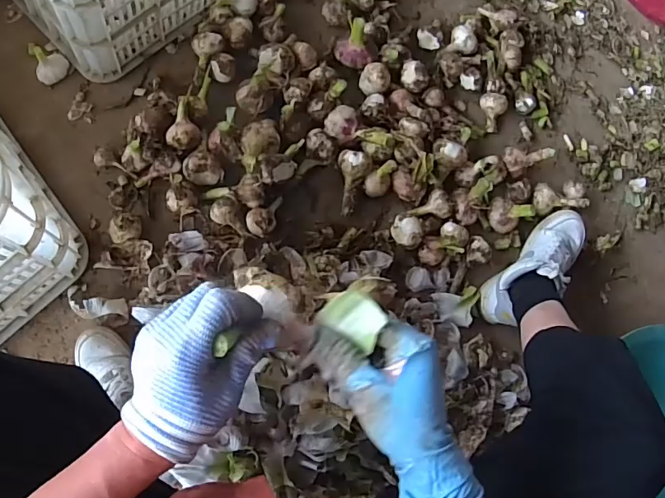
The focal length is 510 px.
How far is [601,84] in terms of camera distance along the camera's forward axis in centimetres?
102.8

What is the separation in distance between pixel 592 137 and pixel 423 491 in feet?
3.001

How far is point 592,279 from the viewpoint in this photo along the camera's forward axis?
0.900 meters

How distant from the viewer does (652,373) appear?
22.10 inches

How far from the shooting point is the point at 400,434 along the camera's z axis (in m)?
0.326

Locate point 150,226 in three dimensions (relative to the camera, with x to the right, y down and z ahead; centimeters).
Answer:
(-28.2, -3.6, 75.5)

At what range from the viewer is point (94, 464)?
0.290 meters

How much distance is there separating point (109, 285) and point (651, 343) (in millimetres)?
842

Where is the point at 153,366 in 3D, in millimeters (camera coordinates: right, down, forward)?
(-112, 75, 301)

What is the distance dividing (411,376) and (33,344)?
618 millimetres

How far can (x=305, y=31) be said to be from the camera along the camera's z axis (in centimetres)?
87.1

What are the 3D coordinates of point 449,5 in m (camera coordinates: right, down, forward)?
(0.266, -0.510, 0.970)

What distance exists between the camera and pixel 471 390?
783mm

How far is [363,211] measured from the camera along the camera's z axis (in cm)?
82.8

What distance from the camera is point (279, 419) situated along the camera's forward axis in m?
0.639

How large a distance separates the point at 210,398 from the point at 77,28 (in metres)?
0.603
